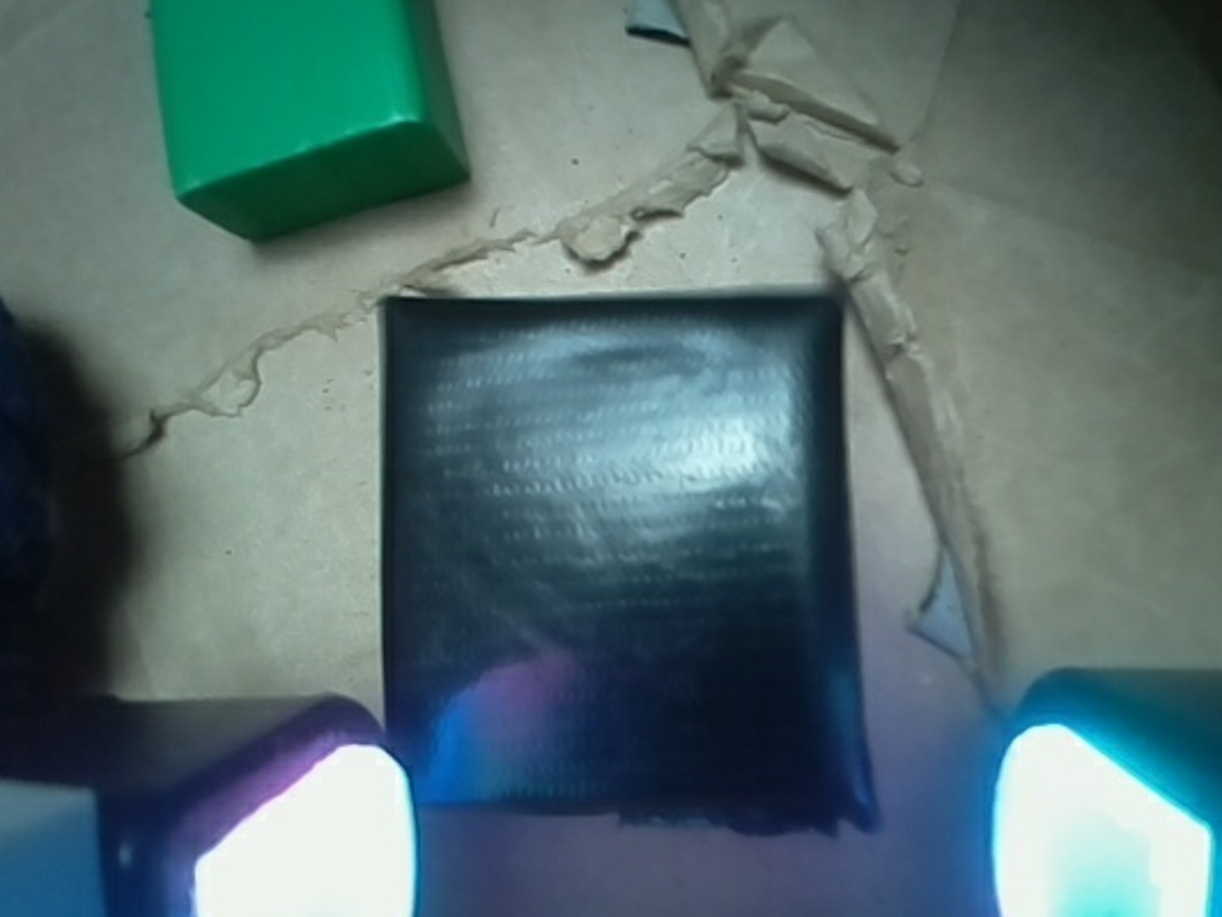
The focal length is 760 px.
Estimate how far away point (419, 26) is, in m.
0.081
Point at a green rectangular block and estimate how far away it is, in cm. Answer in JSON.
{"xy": [302, 67], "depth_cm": 7.6}
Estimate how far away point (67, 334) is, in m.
0.088
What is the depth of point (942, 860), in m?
0.078
